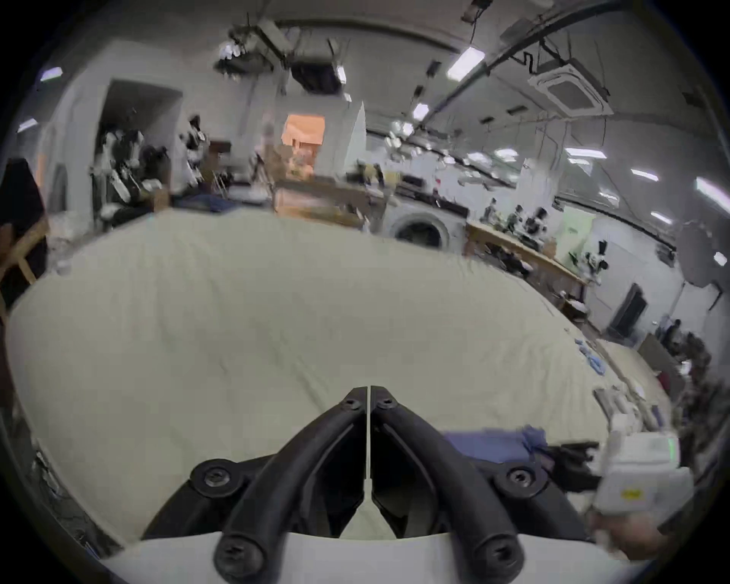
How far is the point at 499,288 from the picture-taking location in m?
0.785

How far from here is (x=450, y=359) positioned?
1.146 ft

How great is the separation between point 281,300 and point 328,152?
6.248 meters

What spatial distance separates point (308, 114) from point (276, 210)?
5258 millimetres

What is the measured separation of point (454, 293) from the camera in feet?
1.976

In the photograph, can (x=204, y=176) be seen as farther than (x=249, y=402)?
Yes

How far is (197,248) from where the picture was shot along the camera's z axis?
431 millimetres

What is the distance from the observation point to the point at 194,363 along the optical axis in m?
0.203

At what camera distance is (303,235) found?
0.721m

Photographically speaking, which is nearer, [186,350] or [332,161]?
[186,350]

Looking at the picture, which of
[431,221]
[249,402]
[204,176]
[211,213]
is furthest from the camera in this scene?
[204,176]

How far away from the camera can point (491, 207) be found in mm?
5599

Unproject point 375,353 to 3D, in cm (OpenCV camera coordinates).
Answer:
(1.5, 9.2, 32.2)

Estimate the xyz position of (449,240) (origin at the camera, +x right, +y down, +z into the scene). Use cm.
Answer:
(61.1, -37.4, 146.1)

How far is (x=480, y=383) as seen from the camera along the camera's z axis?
31.2 centimetres

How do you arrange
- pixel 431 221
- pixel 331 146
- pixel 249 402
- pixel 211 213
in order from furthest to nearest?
pixel 331 146 > pixel 431 221 > pixel 211 213 > pixel 249 402

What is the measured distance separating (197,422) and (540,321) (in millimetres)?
941

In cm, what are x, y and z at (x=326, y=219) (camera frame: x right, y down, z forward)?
(-30.9, -57.8, 162.6)

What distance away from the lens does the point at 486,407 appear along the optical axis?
26.8 centimetres

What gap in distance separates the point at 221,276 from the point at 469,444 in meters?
0.500

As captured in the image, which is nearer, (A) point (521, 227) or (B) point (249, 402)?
(B) point (249, 402)

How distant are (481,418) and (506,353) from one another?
0.217 meters

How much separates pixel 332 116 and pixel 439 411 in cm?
672.5
